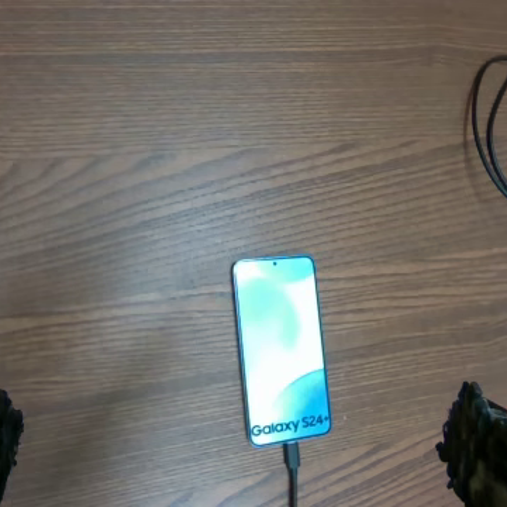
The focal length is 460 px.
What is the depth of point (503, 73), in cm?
50.1
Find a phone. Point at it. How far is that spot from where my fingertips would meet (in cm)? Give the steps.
Where the fingertips would meet: pixel (234, 416), depth ≈ 9.5 cm
Phone: pixel (276, 300), depth ≈ 39.9 cm
Forward = object depth - fingertip depth = 39.9 - 9.5 = 30.4 cm
Right of the fingertips ≈ 3.3 cm
Down from the fingertips ≈ 0.7 cm
Total distance = sqrt(forward^2 + right^2 + down^2) = sqrt(30.4^2 + 3.3^2 + 0.7^2) = 30.6 cm
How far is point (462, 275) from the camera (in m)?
0.459
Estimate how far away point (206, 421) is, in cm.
38.1
